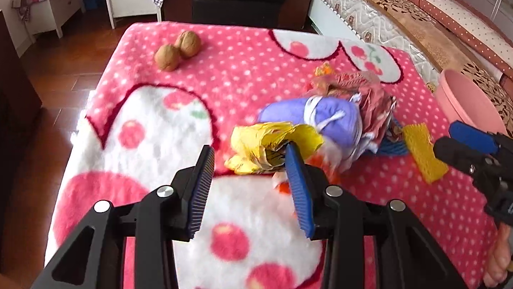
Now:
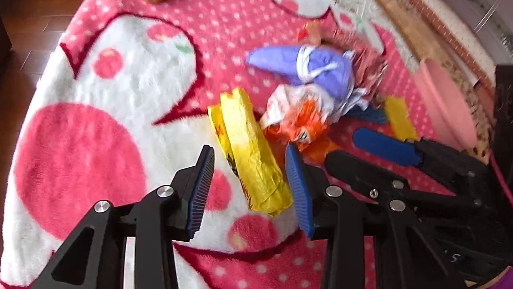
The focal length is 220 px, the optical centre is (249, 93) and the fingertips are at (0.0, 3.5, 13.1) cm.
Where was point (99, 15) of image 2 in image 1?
[118, 87]
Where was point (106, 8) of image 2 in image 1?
[124, 80]
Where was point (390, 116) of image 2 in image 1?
[411, 146]
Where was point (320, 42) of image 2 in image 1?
[328, 90]
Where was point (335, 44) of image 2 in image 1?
[343, 88]
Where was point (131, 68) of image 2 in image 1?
[152, 138]
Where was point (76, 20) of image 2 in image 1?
[97, 93]
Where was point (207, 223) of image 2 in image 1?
[227, 271]
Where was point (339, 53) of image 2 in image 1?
[346, 98]
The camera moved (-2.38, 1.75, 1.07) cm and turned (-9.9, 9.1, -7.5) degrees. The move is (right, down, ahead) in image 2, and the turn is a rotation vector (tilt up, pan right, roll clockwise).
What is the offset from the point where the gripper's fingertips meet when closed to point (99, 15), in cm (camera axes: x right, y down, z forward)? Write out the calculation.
Same point in image 1: (118, 87)
Lens distortion: too large to triangulate
Depth by eye ≈ 18.3 cm
Right of the camera ≈ -15.9 cm
Down from the camera ≈ -8.2 cm
From the fingertips = (right, down, depth) − fingertips = (-15.9, -8.2, 18.3) − (0.0, 3.5, 13.1) = (-15.9, -11.7, 5.2) cm
If I closed now, would that point be between the fingertips? no
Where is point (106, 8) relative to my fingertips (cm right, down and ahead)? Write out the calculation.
Same point in image 1: (124, 80)
Lens distortion: too large to triangulate
Depth by eye ≈ 18.9 cm
Right of the camera ≈ -15.5 cm
Down from the camera ≈ -9.2 cm
From the fingertips = (right, down, depth) − fingertips = (-15.5, -9.2, 18.9) − (0.0, 3.5, 13.1) = (-15.5, -12.7, 5.8) cm
If I closed now, would that point be between the fingertips? no
